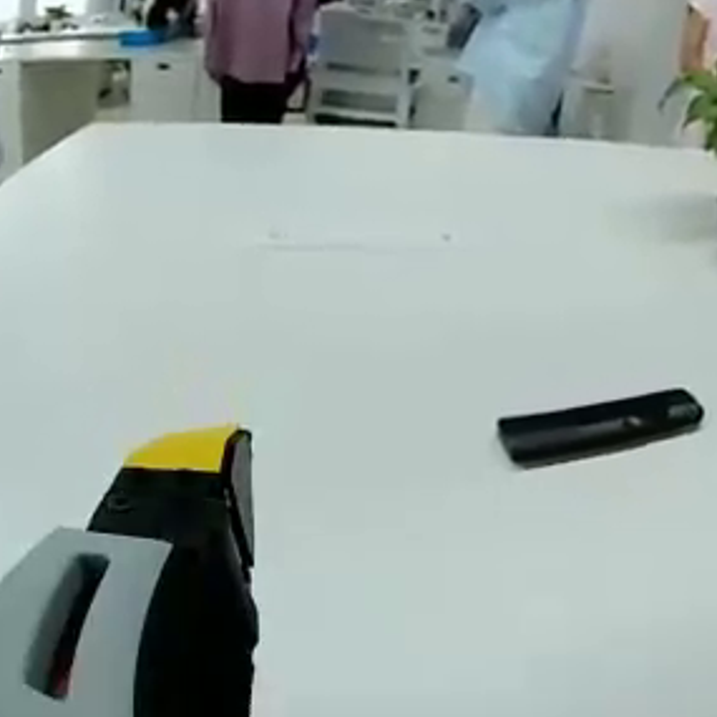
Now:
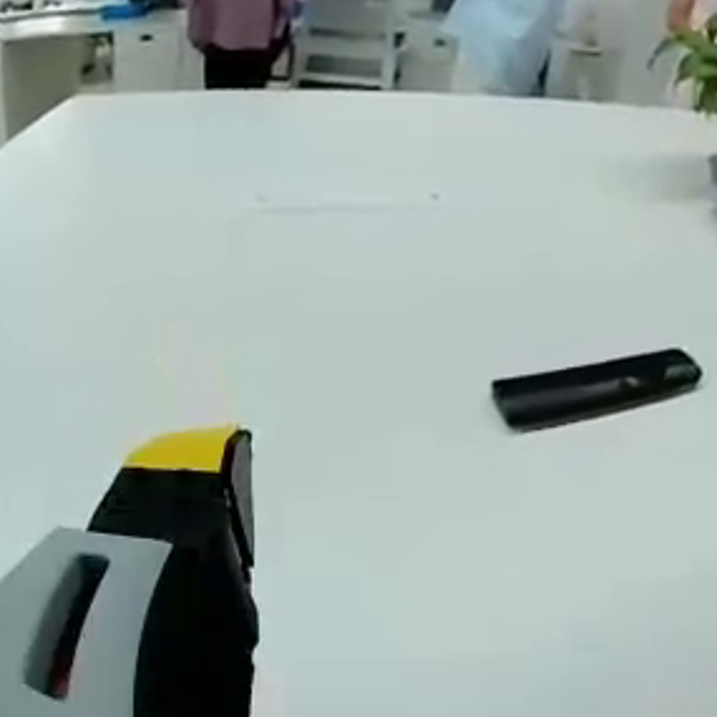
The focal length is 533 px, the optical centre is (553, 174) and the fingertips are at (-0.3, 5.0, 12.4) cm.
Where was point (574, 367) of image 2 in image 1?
[579, 407]
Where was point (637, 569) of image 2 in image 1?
[636, 602]
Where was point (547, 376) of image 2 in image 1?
[552, 415]
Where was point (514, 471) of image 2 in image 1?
[517, 507]
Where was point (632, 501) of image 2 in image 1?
[633, 537]
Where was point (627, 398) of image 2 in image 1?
[631, 437]
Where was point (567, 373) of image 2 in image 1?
[571, 412]
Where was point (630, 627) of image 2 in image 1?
[627, 657]
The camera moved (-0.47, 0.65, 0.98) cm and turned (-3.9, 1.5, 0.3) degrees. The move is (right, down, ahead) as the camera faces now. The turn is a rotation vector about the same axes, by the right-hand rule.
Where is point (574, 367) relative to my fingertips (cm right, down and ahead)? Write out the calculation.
Same point in image 1: (579, 407)
Lens distortion: too large to triangulate
Depth ≈ 34.6 cm
Right of the camera ≈ 1.4 cm
Down from the camera ≈ 13.1 cm
From the fingertips = (right, down, depth) − fingertips = (1.4, 13.1, 34.6) − (-0.3, 5.0, 12.4) = (1.7, 8.1, 22.2) cm
Between the fingers? no
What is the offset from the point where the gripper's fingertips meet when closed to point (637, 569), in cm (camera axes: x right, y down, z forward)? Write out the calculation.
Same point in image 1: (636, 602)
Lens distortion: too large to triangulate
Depth ≈ 21.1 cm
Right of the camera ≈ 4.2 cm
Down from the camera ≈ 19.8 cm
From the fingertips = (right, down, depth) − fingertips = (4.2, 19.8, 21.1) − (-0.3, 5.0, 12.4) = (4.5, 14.8, 8.7) cm
Between the fingers? no
